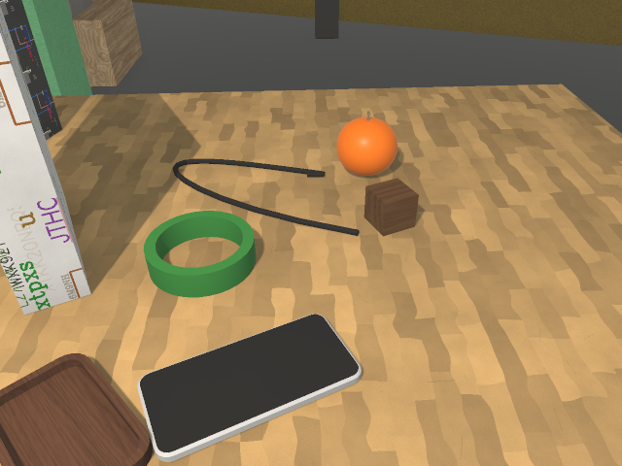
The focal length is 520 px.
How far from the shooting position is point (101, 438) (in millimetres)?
323

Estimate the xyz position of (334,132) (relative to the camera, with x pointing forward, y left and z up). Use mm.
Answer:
(692, -32, 134)

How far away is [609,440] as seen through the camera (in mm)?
321

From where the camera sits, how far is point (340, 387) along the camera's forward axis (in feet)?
1.153

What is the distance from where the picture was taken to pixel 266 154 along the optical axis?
642 millimetres

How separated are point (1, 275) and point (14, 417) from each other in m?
0.169

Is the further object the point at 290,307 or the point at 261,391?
the point at 290,307

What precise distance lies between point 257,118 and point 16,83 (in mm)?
422

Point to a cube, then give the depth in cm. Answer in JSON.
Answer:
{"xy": [391, 206], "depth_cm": 48.2}

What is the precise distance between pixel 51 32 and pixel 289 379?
1.840m

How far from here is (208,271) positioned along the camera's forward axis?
0.422 metres

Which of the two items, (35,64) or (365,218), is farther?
(35,64)

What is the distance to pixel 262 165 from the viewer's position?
1.996ft

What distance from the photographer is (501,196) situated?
21.84 inches

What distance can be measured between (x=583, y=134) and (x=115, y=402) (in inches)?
25.05

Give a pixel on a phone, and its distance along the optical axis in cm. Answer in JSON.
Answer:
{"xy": [243, 384], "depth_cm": 34.9}

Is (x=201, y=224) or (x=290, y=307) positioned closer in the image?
(x=290, y=307)

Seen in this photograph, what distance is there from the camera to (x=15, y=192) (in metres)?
0.365

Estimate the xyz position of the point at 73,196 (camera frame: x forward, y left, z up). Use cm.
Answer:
(56.7, 25.9, 4.0)
